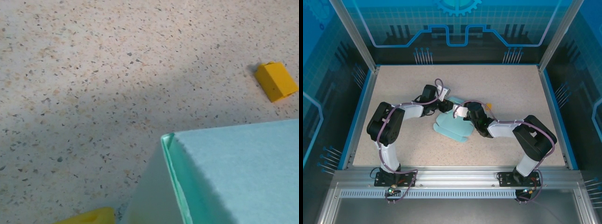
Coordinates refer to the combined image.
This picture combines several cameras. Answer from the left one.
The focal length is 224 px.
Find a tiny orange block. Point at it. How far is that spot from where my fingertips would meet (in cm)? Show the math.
Where the fingertips would meet: at (150, 219), depth ~ 9.3 cm
Tiny orange block: at (275, 81), depth ~ 23.1 cm
Ahead = object depth - fingertip depth = 23.1 - 9.3 = 13.8 cm
Right of the fingertips ~ 13.3 cm
Down from the fingertips ~ -9.2 cm
Distance = sqrt(ahead**2 + right**2 + down**2) = sqrt(13.8**2 + 13.3**2 + (-9.2)**2) = 21.3 cm
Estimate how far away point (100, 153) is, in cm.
15.3
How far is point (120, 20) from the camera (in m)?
0.209
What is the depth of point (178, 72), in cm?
20.9
